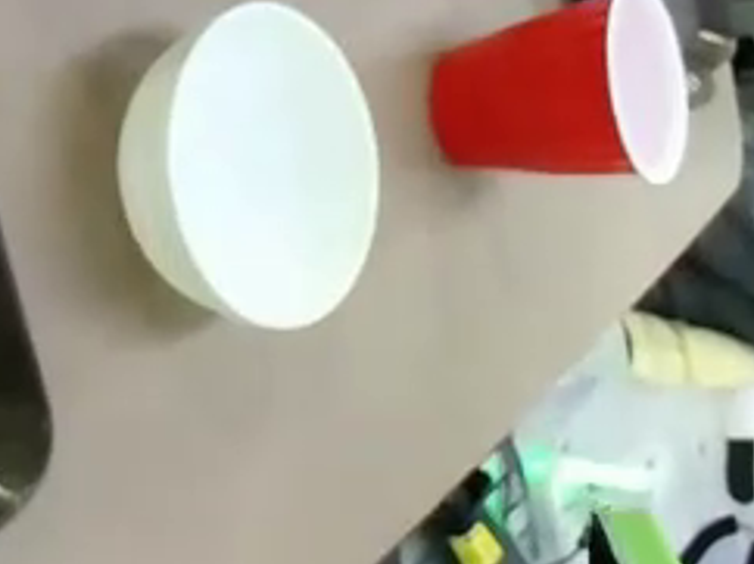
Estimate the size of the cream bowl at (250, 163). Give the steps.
Real span ≈ 10.6 cm
Opposite edges: (247, 4), (247, 322)
Span in the image = 322 - 4 = 318 px
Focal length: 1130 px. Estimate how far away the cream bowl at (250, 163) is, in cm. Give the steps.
Distance = focal length * real span / span in the image = 1130 * 10.6 / 318 = 37.7 cm
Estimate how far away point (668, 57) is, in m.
0.55
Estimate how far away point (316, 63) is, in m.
0.41
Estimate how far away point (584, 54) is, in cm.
49.0
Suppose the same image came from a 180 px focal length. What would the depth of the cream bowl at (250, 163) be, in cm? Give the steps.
Distance = focal length * real span / span in the image = 180 * 10.6 / 318 = 6.0 cm
